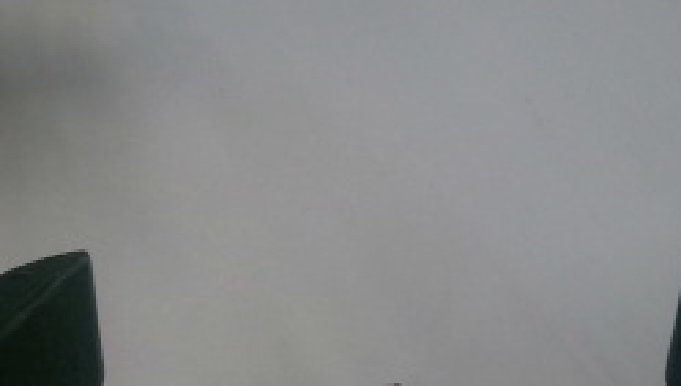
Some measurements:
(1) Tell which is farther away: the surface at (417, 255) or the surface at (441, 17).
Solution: The surface at (441, 17) lies farther out.
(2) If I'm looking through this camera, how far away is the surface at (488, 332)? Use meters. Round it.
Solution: It's about 0.23 m away.
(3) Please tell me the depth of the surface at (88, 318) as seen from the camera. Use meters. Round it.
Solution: About 0.08 m from the camera.
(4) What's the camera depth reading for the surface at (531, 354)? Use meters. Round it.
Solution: Somewhere near 0.22 m.
